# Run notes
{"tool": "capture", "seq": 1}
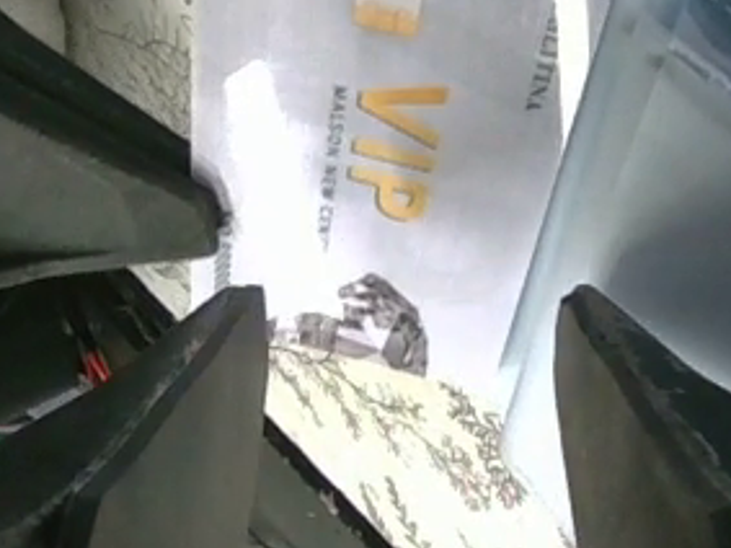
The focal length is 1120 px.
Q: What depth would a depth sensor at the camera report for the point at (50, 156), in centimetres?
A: Roughly 16.6 centimeters.
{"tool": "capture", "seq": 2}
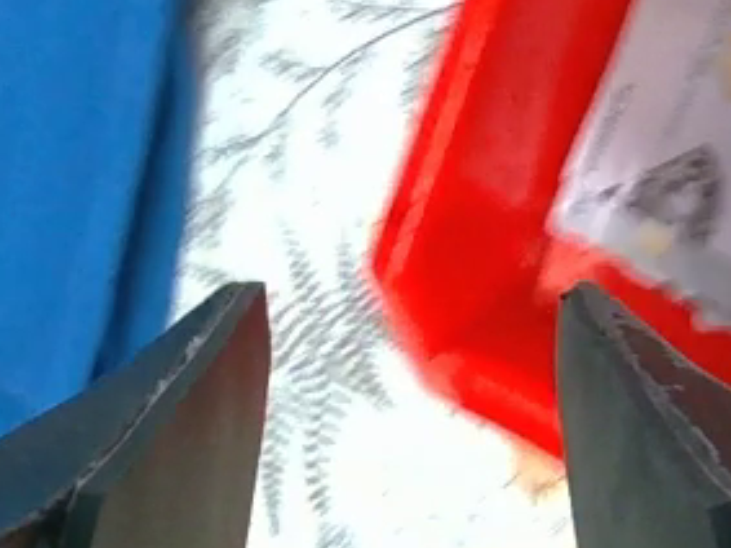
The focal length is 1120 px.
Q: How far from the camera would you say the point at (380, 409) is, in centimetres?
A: 35.5 centimeters or so.
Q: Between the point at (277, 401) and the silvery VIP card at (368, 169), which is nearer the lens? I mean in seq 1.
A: It's the silvery VIP card at (368, 169).
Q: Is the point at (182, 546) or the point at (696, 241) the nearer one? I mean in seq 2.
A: The point at (182, 546), it seems.
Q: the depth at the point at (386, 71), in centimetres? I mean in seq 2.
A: It's roughly 34.4 centimeters from the lens.
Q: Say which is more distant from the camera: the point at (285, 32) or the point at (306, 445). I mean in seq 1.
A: The point at (306, 445) is farther.
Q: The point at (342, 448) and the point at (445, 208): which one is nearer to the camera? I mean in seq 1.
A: The point at (445, 208) is closer to the camera.
